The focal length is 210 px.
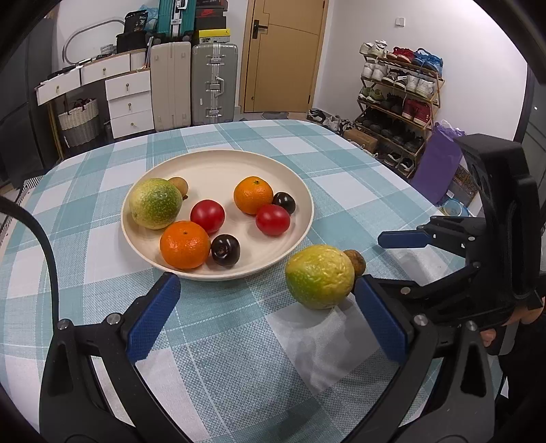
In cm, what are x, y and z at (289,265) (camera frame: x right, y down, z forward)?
(1.8, 4.2, 16.3)

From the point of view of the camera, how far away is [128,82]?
46.15 inches

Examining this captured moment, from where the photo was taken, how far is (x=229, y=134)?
0.461 m

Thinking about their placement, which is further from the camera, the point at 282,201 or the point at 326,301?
the point at 282,201

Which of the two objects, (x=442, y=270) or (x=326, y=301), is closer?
(x=326, y=301)

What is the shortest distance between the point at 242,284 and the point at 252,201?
9.3 centimetres

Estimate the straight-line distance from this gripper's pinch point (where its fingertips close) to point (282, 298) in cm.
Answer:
7.0

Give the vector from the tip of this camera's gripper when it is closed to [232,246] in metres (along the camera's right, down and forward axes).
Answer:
(-0.031, -0.004, 0.057)

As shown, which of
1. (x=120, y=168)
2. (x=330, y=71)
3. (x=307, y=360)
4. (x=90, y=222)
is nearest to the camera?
(x=307, y=360)

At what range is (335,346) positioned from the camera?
14.8cm

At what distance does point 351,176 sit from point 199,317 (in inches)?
13.75

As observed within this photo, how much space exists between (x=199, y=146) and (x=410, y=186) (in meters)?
0.467

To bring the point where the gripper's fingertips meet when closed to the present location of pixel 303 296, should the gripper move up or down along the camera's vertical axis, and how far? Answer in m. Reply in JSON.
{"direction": "down", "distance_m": 0.031}

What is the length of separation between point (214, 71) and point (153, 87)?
539 millimetres

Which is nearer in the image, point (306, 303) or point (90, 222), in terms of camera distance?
point (306, 303)

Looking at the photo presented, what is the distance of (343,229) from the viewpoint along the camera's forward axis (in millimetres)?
262

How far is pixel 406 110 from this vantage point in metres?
1.331

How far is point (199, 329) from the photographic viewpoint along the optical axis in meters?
0.150

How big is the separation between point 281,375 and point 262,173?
267 millimetres

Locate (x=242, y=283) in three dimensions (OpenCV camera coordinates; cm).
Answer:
(-2.4, 6.7, 19.1)

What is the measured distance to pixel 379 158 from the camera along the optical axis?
1733 millimetres

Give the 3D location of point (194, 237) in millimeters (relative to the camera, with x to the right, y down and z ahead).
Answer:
(-64, 21, 178)

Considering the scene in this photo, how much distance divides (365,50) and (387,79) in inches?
16.52

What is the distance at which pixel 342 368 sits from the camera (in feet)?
0.431

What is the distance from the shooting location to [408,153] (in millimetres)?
1484

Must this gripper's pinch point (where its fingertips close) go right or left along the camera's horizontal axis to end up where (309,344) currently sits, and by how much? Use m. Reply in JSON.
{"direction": "right", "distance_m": 0.036}

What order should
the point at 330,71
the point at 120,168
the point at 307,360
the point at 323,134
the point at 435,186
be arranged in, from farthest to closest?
1. the point at 330,71
2. the point at 435,186
3. the point at 323,134
4. the point at 120,168
5. the point at 307,360
